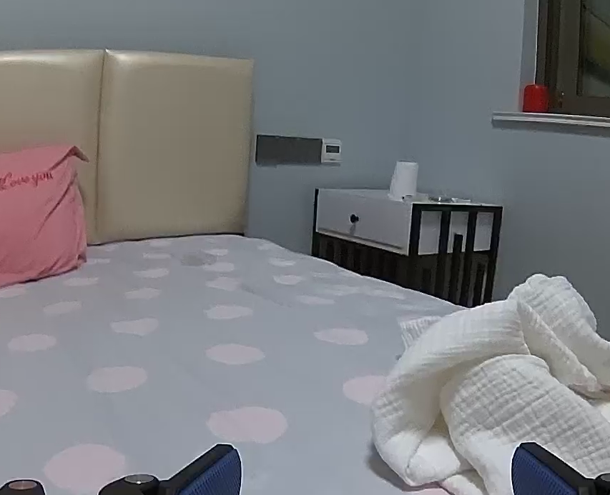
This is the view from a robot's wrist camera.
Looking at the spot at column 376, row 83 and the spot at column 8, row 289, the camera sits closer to the spot at column 8, row 289.
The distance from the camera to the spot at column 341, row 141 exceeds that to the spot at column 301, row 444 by 60 inches.
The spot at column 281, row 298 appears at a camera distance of 34 inches.
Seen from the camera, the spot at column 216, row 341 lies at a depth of 26 inches.
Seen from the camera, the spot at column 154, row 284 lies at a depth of 38 inches.
